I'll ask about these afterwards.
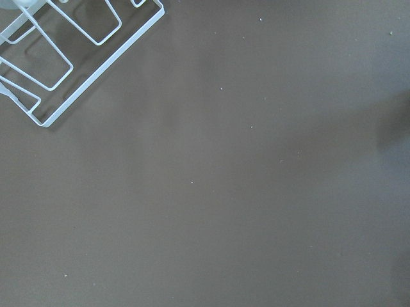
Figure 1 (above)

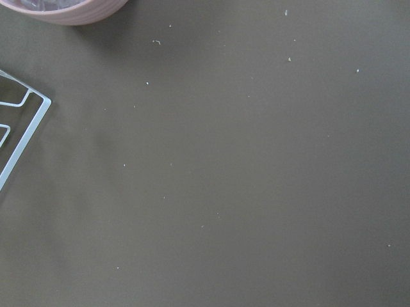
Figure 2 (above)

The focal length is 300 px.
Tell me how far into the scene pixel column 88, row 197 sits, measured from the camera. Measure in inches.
15.2
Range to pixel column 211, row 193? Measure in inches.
14.7
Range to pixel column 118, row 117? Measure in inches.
15.2
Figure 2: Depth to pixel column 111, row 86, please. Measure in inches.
15.3
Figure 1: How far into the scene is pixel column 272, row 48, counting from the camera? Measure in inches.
15.9
